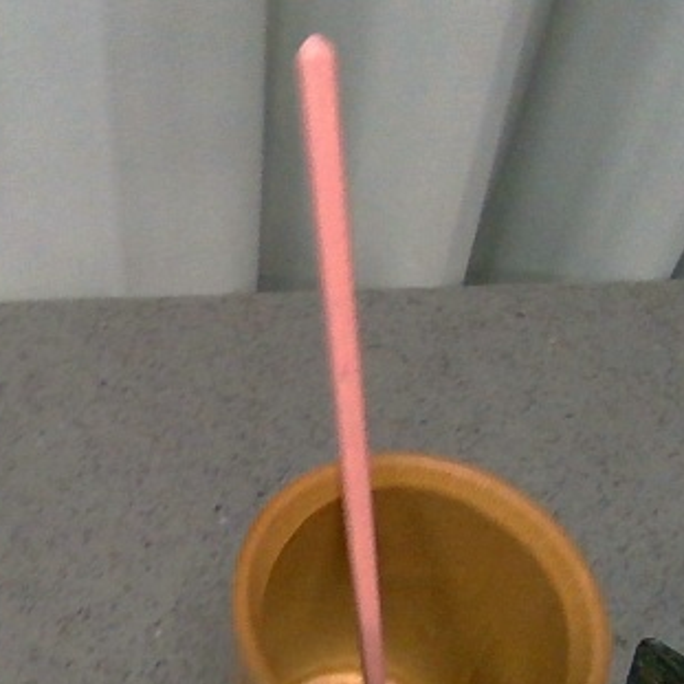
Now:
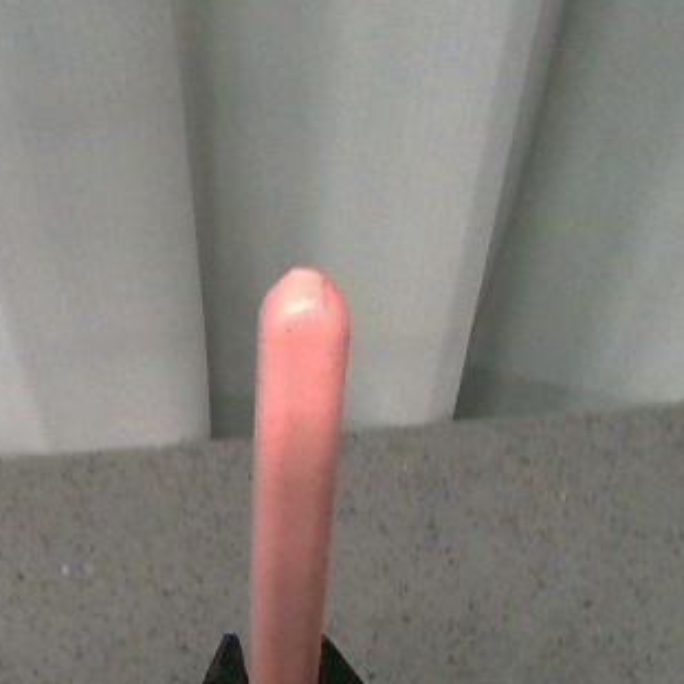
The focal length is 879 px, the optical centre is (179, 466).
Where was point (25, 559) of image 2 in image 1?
[107, 371]
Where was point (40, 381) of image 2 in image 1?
[127, 224]
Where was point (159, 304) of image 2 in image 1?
[232, 159]
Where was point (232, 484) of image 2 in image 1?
[279, 323]
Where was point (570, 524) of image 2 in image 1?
[557, 361]
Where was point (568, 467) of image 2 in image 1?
[556, 321]
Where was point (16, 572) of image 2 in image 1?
[100, 380]
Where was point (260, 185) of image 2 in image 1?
hidden
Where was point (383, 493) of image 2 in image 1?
[405, 334]
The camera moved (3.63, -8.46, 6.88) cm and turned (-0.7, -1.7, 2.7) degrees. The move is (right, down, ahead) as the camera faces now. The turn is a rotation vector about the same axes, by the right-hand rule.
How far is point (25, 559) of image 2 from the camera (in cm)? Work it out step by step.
Same point in image 1: (107, 371)
Lens distortion: small
Without the rotation = (107, 371) rotated by (0.7, 1.7, -2.7) degrees = (128, 363)
Shift in y = 363 − 559 = -196 px
Pixels from centre = 363 − 466 = -103 px
Depth = (focal length × move down − pixels from centre × move ahead) ÷ shift = (879 × (-8.46) − (-103) × 6.88) ÷ (-196) = (-7436.34 − (-708.64)) ÷ (-196) = -6727.7 ÷ (-196) = 34.3 cm
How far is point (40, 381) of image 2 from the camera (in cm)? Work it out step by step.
Same point in image 1: (127, 224)
Lens distortion: small
Without the rotation = (127, 224) rotated by (0.7, 1.7, -2.7) degrees = (141, 215)
Shift in y = 215 − 381 = -166 px
Pixels from centre = 215 − 466 = -251 px
Depth = (focal length × move down − pixels from centre × move ahead) ÷ shift = (879 × (-8.46) − (-251) × 6.88) ÷ (-166) = (-7436.34 − (-1726.88)) ÷ (-166) = -5709.46 ÷ (-166) = 34.4 cm
